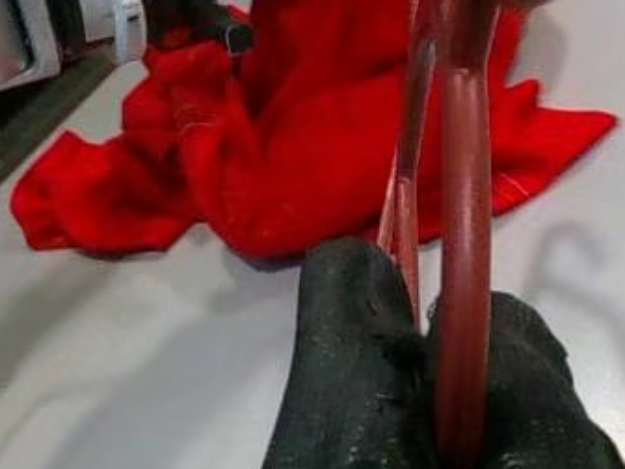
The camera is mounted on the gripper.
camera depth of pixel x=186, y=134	37.0 cm
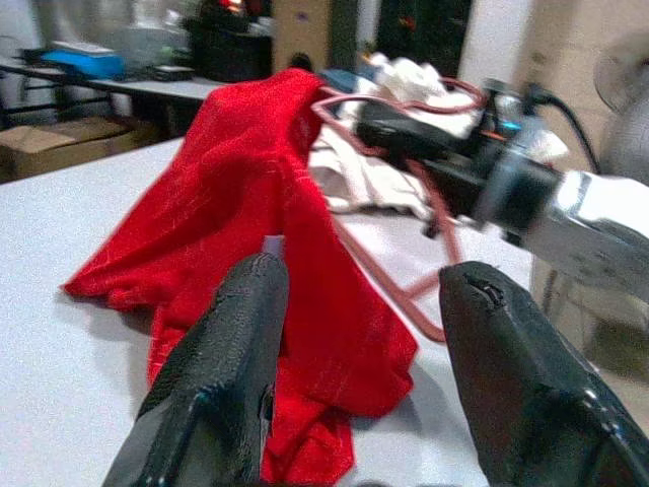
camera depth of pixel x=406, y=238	50.6 cm
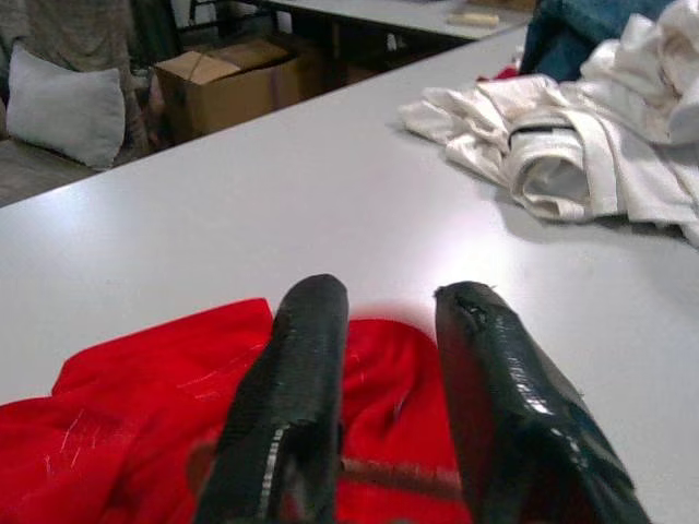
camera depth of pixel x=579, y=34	55.4 cm
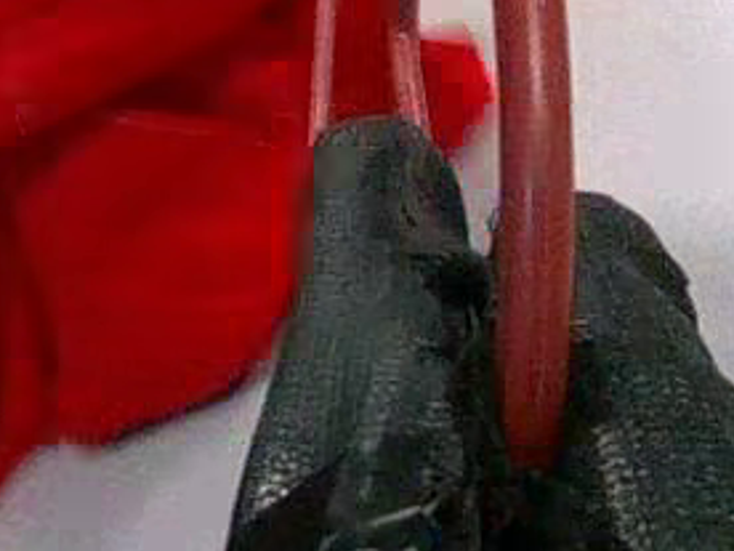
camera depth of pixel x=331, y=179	8.9 cm
